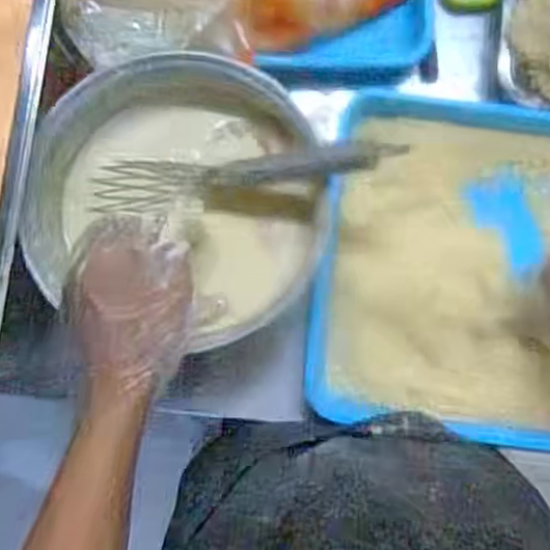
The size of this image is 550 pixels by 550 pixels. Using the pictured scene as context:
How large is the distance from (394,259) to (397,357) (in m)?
0.091

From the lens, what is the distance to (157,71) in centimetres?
52.4

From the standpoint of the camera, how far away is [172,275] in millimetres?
459

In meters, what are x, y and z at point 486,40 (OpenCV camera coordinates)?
(0.213, -0.236, 0.616)

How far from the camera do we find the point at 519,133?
1.984ft

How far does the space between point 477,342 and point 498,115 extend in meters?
0.221

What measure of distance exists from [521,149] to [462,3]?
0.519 ft

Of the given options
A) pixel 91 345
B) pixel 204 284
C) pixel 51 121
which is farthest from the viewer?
pixel 204 284

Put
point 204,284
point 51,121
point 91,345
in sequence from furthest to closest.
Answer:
point 204,284, point 51,121, point 91,345

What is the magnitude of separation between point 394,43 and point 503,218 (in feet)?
0.673

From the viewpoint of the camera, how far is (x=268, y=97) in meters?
0.513

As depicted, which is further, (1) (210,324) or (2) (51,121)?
(1) (210,324)

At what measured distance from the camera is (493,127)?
23.84 inches

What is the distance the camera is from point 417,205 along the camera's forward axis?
1.993ft

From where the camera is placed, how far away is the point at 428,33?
2.018 ft

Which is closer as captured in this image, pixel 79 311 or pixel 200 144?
pixel 79 311

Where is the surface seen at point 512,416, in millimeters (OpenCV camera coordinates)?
(210, 123, 571)

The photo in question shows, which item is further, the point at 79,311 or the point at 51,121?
the point at 51,121

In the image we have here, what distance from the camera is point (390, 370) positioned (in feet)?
1.991

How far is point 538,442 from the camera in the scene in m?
0.562

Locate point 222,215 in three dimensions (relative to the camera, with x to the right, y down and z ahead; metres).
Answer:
(-0.042, -0.052, 0.553)

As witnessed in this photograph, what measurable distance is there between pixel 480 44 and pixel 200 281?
361 millimetres

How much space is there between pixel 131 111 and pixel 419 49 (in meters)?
0.288
